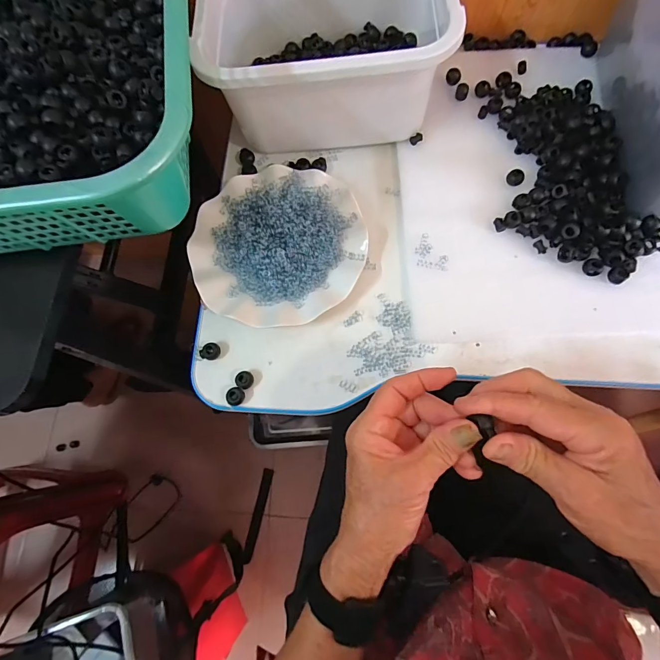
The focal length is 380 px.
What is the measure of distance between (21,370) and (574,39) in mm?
703

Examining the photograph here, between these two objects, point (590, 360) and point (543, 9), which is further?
point (543, 9)

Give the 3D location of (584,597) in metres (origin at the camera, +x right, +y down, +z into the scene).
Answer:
(0.253, 0.265, 0.382)

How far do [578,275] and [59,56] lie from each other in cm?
50.3

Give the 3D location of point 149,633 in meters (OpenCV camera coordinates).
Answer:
(-0.268, 0.452, 0.573)

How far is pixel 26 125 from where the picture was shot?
0.309 meters

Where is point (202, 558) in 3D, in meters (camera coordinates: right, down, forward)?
(-0.296, 0.530, 0.892)

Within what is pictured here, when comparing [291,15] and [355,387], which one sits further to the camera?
[291,15]

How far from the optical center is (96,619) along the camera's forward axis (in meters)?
0.591

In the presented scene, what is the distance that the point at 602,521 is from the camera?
21.8 centimetres

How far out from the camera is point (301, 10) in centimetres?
45.3

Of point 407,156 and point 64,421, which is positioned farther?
point 64,421

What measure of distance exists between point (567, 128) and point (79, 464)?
1.198m

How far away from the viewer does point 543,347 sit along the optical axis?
37.2 centimetres

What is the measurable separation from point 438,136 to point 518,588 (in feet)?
1.522

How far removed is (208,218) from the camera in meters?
0.417

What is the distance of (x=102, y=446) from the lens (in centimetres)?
102.5

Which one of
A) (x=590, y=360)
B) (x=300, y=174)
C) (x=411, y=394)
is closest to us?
(x=411, y=394)

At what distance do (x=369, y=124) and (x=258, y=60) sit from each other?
0.628ft

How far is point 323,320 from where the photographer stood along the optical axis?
39.9cm

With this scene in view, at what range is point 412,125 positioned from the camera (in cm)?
43.8

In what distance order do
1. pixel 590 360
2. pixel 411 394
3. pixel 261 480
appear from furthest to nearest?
pixel 261 480, pixel 590 360, pixel 411 394

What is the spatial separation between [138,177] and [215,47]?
25.9cm
